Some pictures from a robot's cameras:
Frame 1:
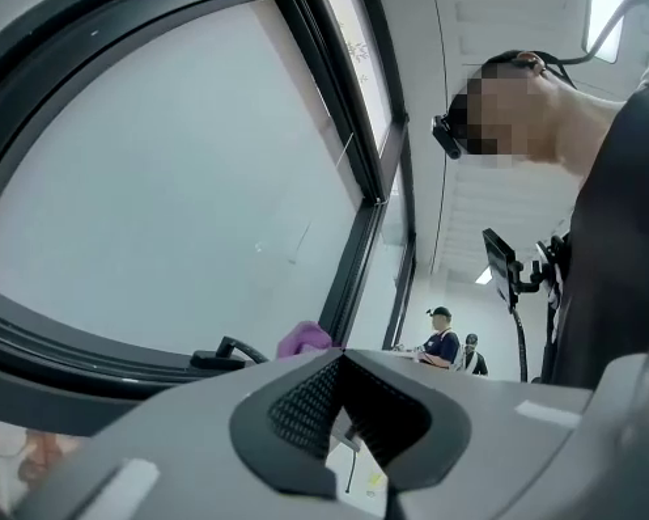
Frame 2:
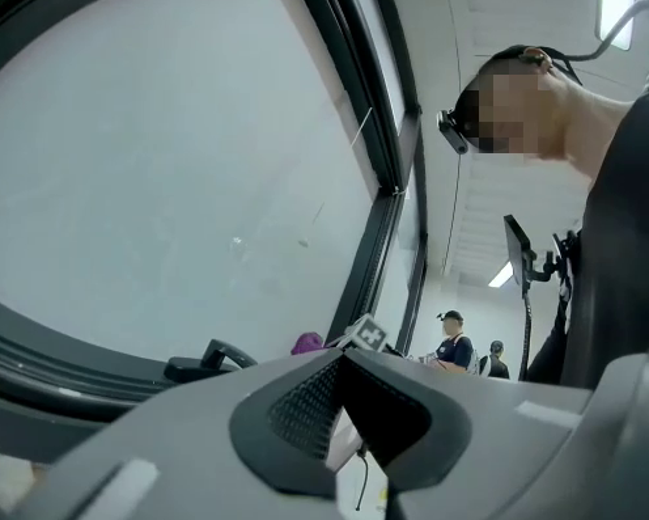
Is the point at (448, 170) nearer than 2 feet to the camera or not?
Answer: no
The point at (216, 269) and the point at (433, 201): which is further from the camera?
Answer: Between the point at (433, 201) and the point at (216, 269), the one that lies farther from the camera is the point at (433, 201).
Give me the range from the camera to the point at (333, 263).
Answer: The z-distance from the camera to the point at (333, 263) is 1.9 feet.
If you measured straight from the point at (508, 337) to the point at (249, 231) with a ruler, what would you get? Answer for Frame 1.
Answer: Taking depth into account, the point at (508, 337) and the point at (249, 231) are 15.3 feet apart.
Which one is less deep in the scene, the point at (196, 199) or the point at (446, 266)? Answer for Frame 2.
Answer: Checking the point at (196, 199) against the point at (446, 266), the one with less depth is the point at (196, 199).
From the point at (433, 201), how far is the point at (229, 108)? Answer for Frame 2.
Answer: Measured in 3D, the distance from the point at (433, 201) to the point at (229, 108) is 7.4 feet.
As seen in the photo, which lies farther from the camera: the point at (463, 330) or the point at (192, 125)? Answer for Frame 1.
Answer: Comparing how far the point at (463, 330) and the point at (192, 125) are from the camera, the farther is the point at (463, 330).
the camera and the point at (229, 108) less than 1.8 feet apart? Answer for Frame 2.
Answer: yes
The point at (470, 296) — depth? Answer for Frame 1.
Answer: The depth of the point at (470, 296) is 10.9 feet.
